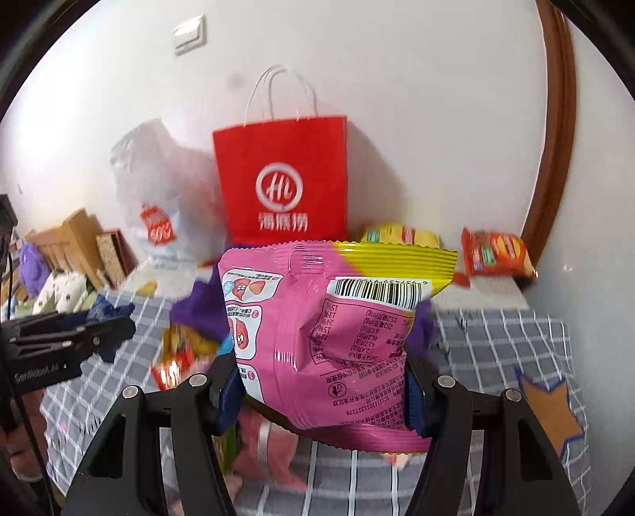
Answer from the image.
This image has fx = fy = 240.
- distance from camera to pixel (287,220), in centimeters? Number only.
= 43.5
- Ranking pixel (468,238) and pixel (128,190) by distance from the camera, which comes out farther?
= pixel (468,238)
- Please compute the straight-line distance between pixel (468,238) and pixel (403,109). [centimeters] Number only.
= 30.2
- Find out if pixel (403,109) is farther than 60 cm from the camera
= no
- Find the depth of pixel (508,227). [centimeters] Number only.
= 46.7
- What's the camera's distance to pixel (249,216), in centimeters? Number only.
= 44.3
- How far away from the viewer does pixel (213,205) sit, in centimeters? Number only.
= 46.3
